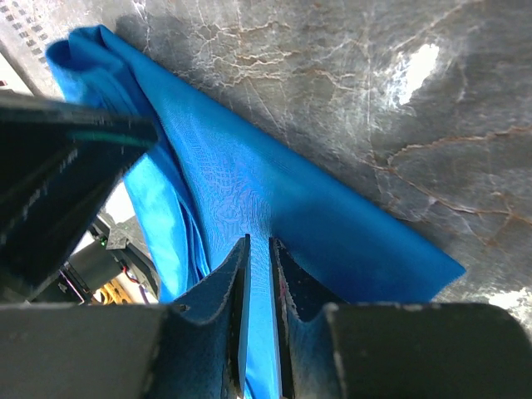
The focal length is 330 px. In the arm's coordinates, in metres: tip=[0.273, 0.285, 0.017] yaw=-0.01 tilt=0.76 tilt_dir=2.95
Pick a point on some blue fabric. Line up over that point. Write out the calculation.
Blue fabric: pixel (217, 182)
Going straight down, the gripper lands at: (265, 241)
Offset right in the image ≈ -0.029 m
Offset up in the image ≈ 0.020 m
Image right, in the arm's axes = (cos(yaw), sin(yaw)) = (cos(-0.01), sin(-0.01)) = (1.000, -0.010)
Image up, in the arm's axes = (-sin(yaw), cos(yaw)) = (0.010, 1.000)
Move = offset right * image right + offset up * image up = -0.029 * (1.000, -0.010) + 0.020 * (0.010, 1.000) = (-0.029, 0.020) m
Goal = tip + move = (0.273, 0.285) + (-0.029, 0.020) = (0.244, 0.305) m
Distance to move = sqrt((-0.029)^2 + 0.020^2) = 0.035 m
Lined up already (within 0.02 m)? 0.035 >= 0.02, so no
